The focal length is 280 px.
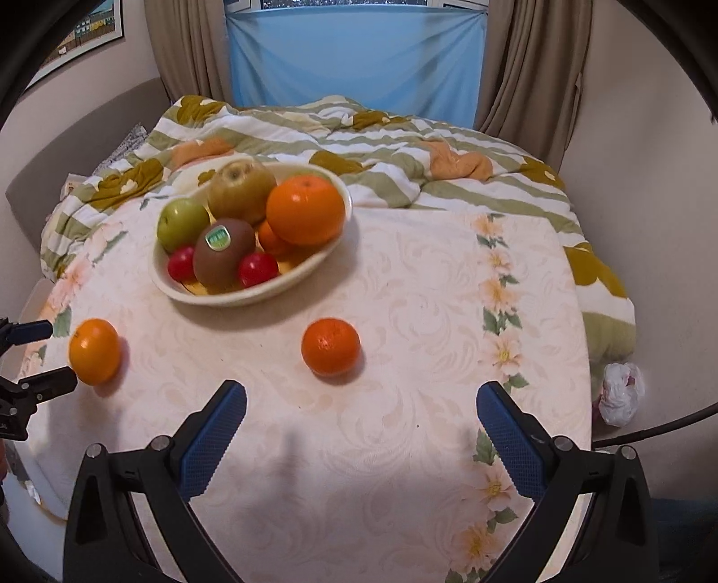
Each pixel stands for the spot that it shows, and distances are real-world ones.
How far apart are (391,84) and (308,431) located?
4.833ft

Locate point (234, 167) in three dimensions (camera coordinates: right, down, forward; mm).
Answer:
(-119, -132, 218)

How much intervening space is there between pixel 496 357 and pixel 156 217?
0.43 meters

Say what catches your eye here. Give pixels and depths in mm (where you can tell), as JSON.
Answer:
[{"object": "crumpled white bag", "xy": [622, 393]}, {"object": "striped floral duvet", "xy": [404, 148], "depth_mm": 654}, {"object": "small orange", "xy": [331, 346], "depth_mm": 160}, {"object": "table", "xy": [404, 449], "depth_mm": 152}, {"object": "cream bowl", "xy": [314, 265], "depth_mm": 190}]

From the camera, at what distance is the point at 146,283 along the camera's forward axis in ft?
0.73

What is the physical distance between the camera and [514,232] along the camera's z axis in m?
0.27

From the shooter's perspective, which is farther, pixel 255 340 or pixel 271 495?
pixel 255 340

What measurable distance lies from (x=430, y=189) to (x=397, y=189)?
143 mm

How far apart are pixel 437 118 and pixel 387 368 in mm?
1429

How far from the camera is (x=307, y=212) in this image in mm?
174

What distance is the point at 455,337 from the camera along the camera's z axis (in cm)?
19.6

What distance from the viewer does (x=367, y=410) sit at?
0.17m

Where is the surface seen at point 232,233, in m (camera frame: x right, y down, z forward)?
(-0.098, -0.056, 0.192)

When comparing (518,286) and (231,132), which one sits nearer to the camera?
(518,286)

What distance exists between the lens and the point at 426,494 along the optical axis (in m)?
0.14

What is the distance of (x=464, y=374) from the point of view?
179 millimetres

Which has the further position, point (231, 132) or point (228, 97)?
point (228, 97)

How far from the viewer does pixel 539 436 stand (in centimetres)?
6.7
